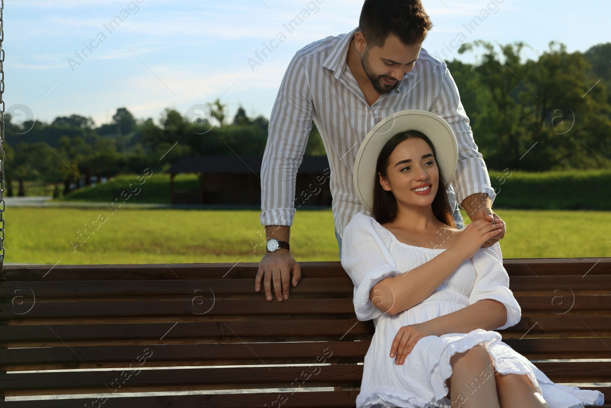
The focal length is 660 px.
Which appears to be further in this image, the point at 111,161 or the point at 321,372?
the point at 111,161

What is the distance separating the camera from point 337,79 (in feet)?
9.22

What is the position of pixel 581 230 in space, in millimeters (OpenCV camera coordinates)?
(9503, 908, 22966)

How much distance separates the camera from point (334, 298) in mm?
2774

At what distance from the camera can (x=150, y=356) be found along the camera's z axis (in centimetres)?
258

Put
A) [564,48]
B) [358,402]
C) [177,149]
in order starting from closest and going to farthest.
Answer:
1. [358,402]
2. [564,48]
3. [177,149]

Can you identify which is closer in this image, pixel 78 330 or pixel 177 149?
pixel 78 330

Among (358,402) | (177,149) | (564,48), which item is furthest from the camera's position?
(177,149)

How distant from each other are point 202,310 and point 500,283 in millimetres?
1187

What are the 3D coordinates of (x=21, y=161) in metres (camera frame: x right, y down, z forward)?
(-32.88, -4.87, 75.64)

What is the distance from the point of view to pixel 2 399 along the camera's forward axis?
2.51 meters

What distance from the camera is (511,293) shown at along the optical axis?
8.05 ft

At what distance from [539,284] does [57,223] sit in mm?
27932

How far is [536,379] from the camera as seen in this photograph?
7.23ft

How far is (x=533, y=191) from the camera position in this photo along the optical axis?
38684mm

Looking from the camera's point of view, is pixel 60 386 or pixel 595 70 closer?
pixel 60 386

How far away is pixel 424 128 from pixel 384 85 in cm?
24

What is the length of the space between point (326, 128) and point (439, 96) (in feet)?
1.68

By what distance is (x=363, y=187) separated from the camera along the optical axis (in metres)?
2.70

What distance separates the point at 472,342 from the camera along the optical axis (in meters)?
2.19

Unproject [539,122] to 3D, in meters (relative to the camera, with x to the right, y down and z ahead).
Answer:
(15.64, -5.45, 44.47)

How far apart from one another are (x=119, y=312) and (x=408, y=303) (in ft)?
3.84

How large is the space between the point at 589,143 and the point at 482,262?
1800 inches
